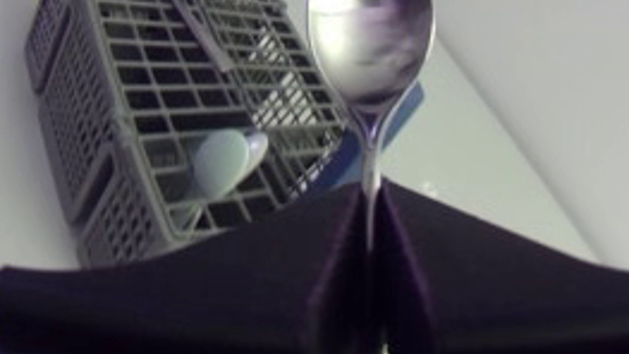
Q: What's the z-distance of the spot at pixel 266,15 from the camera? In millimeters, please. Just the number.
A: 344
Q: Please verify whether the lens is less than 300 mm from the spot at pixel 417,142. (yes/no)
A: no
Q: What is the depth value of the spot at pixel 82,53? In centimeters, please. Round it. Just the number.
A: 27
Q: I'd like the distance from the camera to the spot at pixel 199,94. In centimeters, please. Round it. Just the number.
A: 27
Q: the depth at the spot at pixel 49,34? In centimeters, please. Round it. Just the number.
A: 31
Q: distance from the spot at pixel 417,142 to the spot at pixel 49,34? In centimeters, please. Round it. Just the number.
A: 41
